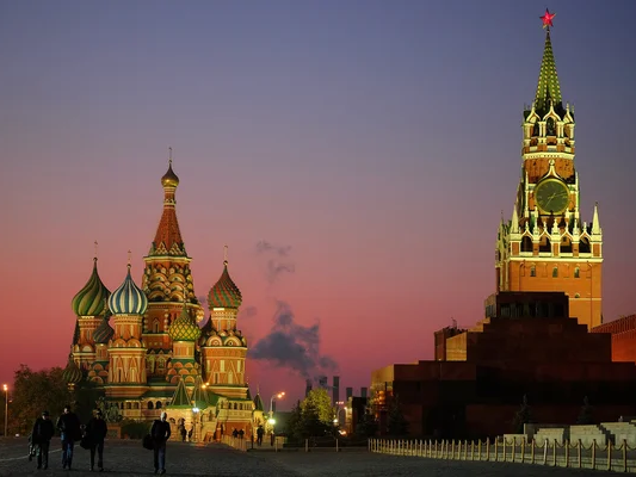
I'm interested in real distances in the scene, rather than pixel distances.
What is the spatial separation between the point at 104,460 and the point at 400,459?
12.3 m

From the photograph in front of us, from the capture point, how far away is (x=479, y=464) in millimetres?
40764

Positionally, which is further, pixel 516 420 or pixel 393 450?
pixel 516 420

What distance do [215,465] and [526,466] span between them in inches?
391

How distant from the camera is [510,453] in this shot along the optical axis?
43.6 m

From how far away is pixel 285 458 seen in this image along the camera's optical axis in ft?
197

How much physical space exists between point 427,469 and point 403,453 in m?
19.4

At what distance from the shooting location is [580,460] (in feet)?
119

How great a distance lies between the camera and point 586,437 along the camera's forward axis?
43.8 metres

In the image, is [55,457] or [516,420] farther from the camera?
[516,420]

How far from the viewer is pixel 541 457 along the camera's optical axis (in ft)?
130

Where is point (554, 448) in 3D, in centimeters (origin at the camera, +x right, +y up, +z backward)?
(632, -563, -3872)

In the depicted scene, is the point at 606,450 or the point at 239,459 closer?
the point at 606,450

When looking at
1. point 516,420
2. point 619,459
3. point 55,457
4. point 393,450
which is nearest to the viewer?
point 619,459

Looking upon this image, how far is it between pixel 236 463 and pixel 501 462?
9300mm

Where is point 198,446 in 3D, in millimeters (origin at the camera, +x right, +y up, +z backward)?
(-5812, -10142, -70323)

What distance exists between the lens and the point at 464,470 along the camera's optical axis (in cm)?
3782

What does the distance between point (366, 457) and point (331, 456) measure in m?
4.56

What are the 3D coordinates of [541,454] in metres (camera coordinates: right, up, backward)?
(6.23, -6.05, -40.40)

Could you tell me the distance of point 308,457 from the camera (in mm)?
61530

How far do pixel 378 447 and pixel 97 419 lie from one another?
36.6 metres

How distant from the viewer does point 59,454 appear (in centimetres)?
4530

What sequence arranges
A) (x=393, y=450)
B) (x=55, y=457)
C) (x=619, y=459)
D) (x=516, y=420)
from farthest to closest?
(x=516, y=420) → (x=393, y=450) → (x=55, y=457) → (x=619, y=459)
